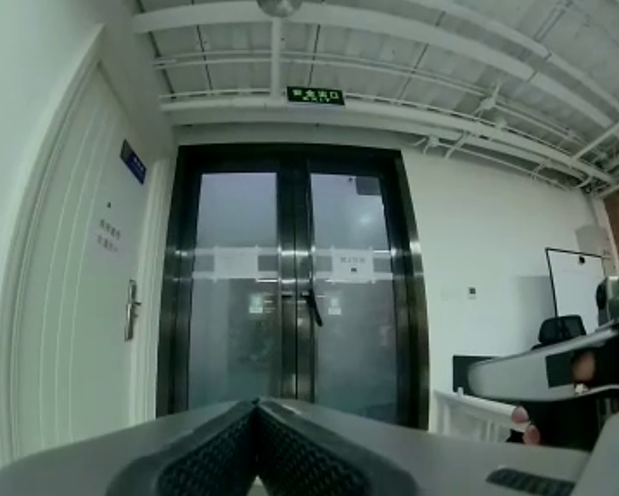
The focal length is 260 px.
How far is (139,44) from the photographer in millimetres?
1104

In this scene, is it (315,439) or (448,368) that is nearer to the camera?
(315,439)

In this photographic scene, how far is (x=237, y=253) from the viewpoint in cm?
186.0

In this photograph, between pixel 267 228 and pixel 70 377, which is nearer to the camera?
pixel 70 377

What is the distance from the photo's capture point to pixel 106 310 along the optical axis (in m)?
0.942

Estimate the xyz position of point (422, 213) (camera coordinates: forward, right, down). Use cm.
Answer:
(211.7, 91.6, -28.5)

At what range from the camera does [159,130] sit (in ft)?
5.056

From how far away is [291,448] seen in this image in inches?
2.79

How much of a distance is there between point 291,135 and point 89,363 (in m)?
2.114

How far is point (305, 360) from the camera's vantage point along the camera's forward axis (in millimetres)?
1699

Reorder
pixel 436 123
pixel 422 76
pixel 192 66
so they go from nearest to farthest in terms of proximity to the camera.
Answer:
pixel 192 66 < pixel 422 76 < pixel 436 123

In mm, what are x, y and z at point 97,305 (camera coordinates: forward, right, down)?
(881, -913, 237)

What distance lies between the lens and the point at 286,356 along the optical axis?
5.526ft

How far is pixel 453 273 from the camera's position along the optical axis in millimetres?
2005

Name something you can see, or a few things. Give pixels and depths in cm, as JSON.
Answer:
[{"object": "green exit sign", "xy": [317, 97], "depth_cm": 142.0}]

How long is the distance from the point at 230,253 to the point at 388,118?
1558 millimetres

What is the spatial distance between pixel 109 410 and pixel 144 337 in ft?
1.503

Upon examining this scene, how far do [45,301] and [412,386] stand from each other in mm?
2190
